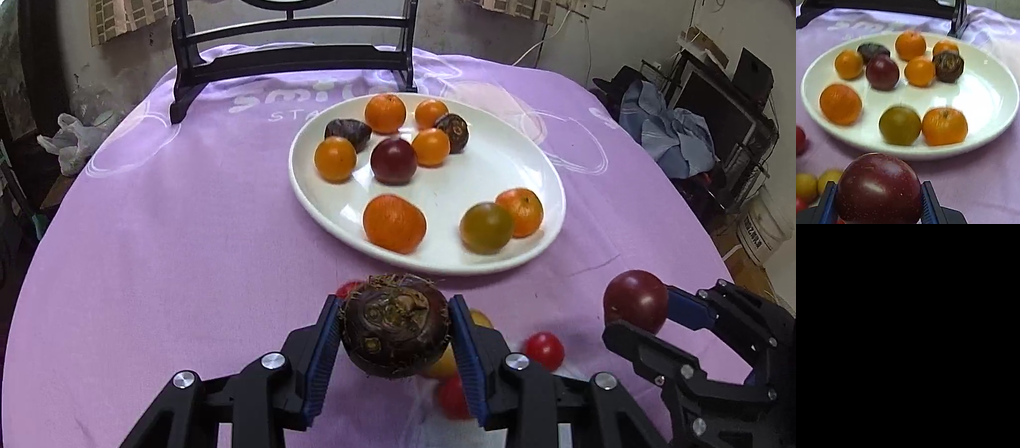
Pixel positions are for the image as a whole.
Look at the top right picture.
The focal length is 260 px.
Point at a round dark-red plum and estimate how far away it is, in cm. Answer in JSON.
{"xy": [877, 200], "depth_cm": 10.1}
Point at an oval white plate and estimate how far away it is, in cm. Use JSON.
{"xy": [988, 98], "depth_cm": 29.6}
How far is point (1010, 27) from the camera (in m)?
0.463
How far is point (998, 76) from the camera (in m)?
0.307
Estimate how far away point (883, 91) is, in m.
0.318
